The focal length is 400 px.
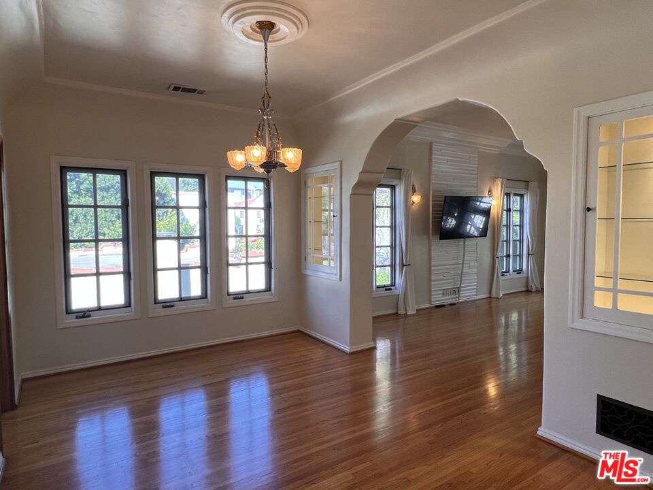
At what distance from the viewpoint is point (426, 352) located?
4934mm

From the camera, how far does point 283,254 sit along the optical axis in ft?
18.8

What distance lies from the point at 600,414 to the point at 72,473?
347 cm

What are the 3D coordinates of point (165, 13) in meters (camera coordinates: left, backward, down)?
(1.12, -2.78, -1.61)

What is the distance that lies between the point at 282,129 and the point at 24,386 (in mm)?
4180

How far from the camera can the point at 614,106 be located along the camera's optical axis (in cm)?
248

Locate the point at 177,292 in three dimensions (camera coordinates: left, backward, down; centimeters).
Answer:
(189, -505, 61)

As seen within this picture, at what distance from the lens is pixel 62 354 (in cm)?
431

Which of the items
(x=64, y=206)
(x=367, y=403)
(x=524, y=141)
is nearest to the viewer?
(x=524, y=141)

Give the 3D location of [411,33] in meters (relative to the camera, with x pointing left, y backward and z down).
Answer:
(-0.65, -3.04, -1.61)

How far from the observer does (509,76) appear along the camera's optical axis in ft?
9.95

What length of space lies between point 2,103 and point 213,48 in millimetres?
2001

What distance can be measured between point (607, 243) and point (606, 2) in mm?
1463

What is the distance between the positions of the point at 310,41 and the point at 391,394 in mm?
3156

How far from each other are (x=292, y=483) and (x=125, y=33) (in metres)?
3.43

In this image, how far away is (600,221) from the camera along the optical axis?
2637mm

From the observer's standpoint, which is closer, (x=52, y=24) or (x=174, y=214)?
(x=52, y=24)

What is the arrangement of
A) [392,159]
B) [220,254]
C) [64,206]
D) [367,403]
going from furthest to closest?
1. [392,159]
2. [220,254]
3. [64,206]
4. [367,403]

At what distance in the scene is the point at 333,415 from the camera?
10.9 ft

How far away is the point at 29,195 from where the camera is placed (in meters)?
4.05

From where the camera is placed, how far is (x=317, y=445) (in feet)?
9.46

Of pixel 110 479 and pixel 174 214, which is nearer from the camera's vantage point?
pixel 110 479

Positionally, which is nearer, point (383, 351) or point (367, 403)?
point (367, 403)
